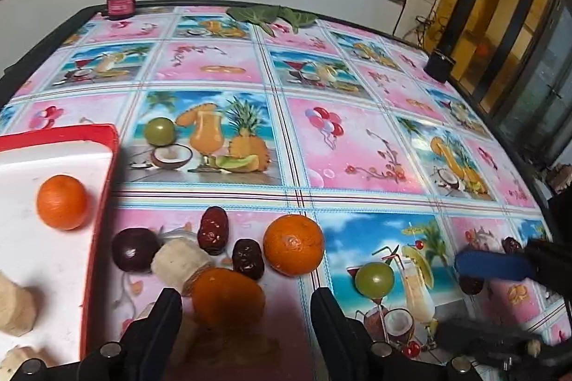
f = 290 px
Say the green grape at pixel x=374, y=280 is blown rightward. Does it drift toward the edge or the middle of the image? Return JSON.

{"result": "the edge"}

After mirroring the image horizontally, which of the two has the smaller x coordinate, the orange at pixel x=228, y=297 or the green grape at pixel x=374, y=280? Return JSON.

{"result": "the green grape"}

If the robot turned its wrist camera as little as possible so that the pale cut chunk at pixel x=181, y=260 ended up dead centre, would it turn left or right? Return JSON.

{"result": "left"}

